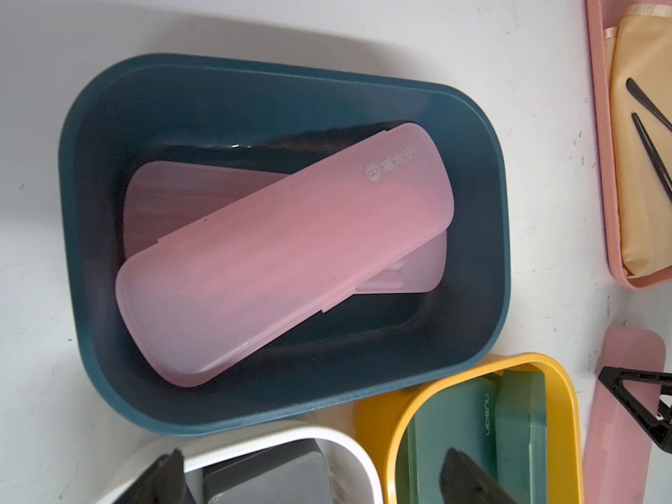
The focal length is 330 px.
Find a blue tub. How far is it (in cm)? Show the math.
Position in the image: (172, 107)
Edge pixels: (66, 253), (507, 216)
Apparent size = √((507 - 66)² + (253 - 216)²) = 443 px
Real size ≈ 24.4 cm
Distance = focal length · real size / apparent size = 330 · 24.4 / 443 = 18.2 cm
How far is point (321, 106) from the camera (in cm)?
19.5
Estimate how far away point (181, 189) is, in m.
0.193
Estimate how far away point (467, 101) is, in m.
0.202
